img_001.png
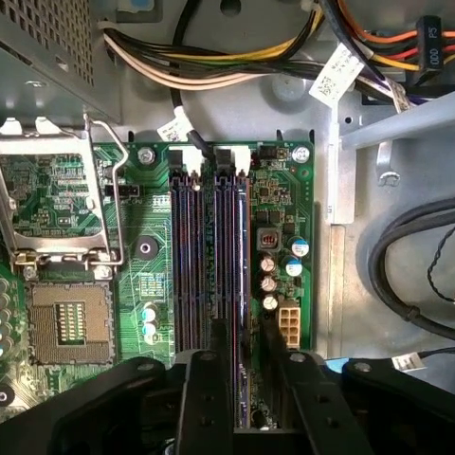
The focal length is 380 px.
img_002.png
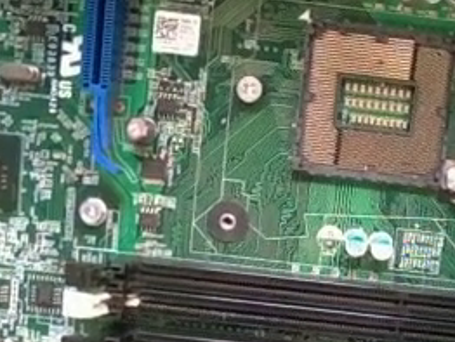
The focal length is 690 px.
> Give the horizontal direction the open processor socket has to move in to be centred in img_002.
Left
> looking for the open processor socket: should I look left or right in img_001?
Left
